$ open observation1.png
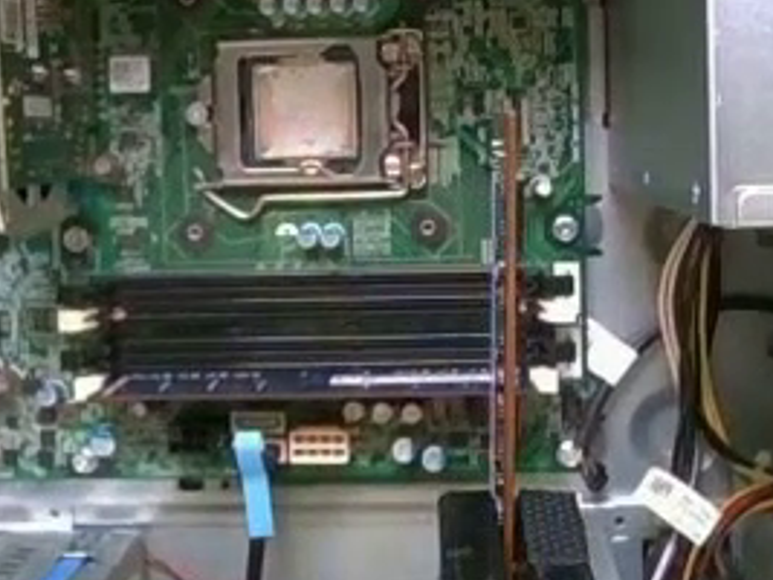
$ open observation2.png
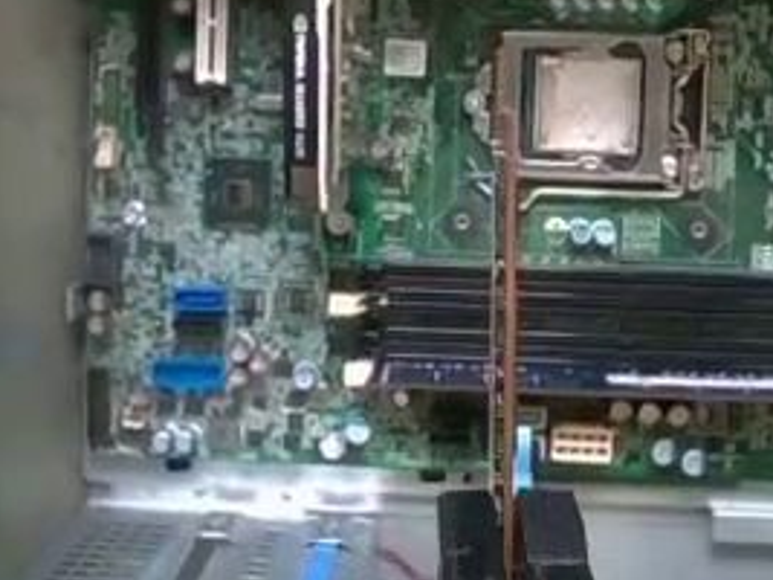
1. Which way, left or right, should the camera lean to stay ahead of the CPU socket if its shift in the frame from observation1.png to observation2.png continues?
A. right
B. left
A
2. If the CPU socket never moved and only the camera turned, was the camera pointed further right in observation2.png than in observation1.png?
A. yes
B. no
B
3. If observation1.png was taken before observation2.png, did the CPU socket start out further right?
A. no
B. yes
A
